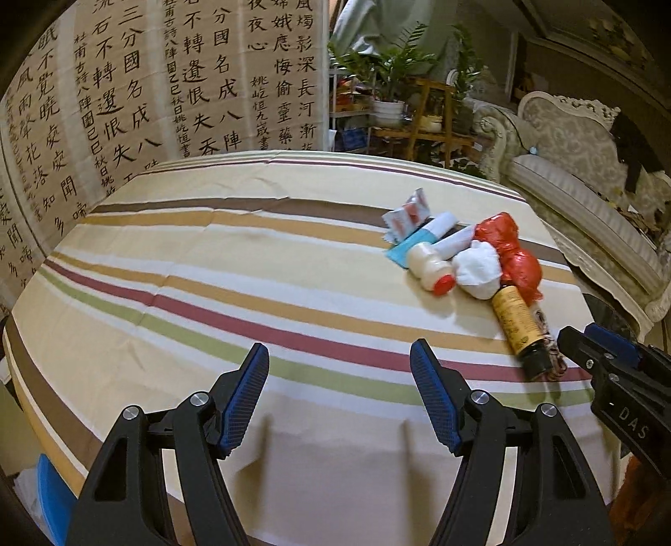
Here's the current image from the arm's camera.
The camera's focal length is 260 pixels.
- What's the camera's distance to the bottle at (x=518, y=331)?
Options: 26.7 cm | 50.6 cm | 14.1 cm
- 14.1 cm
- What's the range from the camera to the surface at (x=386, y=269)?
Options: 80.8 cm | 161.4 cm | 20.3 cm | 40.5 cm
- 20.3 cm
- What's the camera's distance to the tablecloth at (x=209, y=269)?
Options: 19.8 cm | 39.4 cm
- 19.8 cm
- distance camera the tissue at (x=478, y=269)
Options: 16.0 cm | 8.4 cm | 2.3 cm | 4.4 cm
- 16.0 cm
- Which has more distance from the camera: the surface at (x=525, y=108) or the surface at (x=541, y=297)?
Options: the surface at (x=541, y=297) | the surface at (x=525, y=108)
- the surface at (x=525, y=108)
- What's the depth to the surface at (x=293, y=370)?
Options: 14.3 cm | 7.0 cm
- 14.3 cm
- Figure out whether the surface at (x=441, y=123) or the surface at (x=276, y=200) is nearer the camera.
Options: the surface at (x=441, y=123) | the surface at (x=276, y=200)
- the surface at (x=276, y=200)
